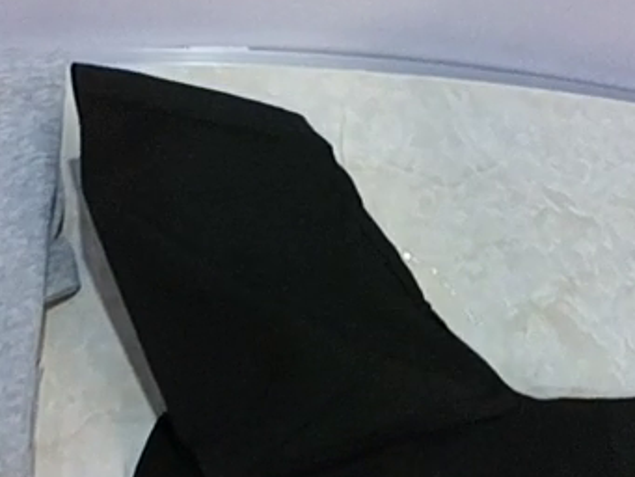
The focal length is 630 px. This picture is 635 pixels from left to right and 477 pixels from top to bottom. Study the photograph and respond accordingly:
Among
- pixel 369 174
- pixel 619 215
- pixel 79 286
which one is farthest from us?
pixel 619 215

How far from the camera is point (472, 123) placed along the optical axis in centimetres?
45.6

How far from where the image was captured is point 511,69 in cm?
50.2

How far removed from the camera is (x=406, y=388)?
0.31 meters

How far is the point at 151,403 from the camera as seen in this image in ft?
1.01

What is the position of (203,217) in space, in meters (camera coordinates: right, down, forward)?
(-0.057, -0.011, 0.315)

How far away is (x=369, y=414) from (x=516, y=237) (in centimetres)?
18.1

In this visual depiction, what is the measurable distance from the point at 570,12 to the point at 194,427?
0.41 metres

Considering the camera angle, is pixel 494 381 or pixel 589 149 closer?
pixel 494 381

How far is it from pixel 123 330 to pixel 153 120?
0.11 meters

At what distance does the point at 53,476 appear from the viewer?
0.28 m

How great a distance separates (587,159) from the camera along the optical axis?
0.47 meters

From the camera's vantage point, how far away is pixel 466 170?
43.1 centimetres

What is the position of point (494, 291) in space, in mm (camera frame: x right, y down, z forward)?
(111, 33, 387)

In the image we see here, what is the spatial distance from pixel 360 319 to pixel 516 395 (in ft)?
0.34

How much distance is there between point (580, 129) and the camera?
1.592ft

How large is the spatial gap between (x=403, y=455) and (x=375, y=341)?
6.2cm

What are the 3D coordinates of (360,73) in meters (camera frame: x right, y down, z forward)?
(0.031, -0.121, 0.455)

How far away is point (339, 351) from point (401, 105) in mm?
212

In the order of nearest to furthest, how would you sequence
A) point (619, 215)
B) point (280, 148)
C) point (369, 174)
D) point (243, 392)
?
1. point (243, 392)
2. point (280, 148)
3. point (369, 174)
4. point (619, 215)

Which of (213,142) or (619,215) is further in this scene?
(619,215)

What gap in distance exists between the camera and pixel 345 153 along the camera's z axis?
0.41 meters
